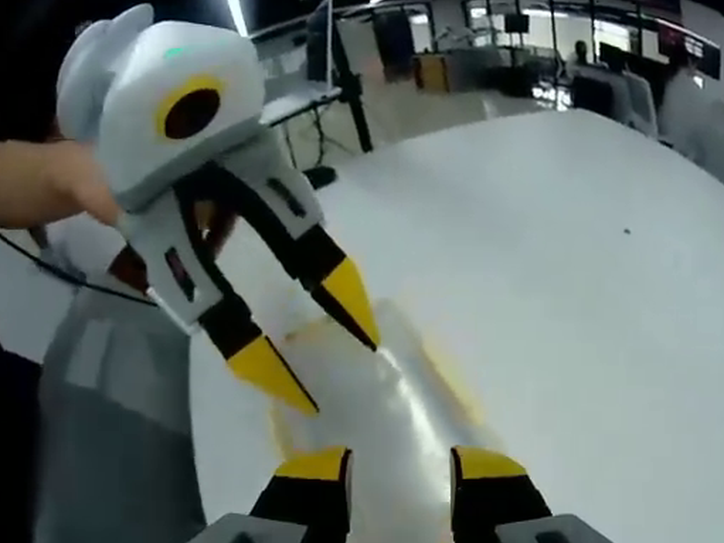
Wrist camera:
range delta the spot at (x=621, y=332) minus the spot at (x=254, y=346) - 8 centimetres
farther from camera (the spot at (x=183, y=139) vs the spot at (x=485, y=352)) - the spot at (x=485, y=352)
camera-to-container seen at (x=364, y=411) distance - 23 centimetres
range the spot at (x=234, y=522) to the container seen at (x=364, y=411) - 20 centimetres
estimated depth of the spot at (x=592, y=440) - 15 centimetres
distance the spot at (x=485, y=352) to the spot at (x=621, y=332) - 14 centimetres
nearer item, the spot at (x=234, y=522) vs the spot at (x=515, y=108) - the spot at (x=234, y=522)
